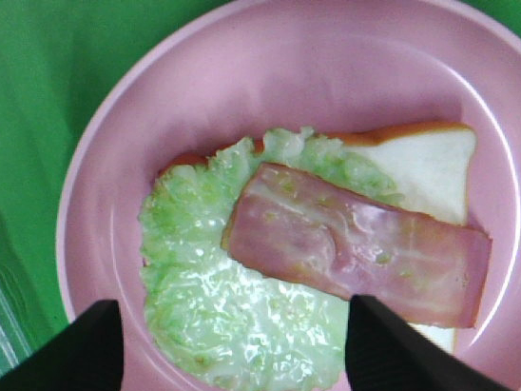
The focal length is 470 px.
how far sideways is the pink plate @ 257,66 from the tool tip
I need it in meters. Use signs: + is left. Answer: -0.010
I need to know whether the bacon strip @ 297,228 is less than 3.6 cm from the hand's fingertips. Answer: No.
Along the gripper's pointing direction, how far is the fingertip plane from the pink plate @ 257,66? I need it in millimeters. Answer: 84
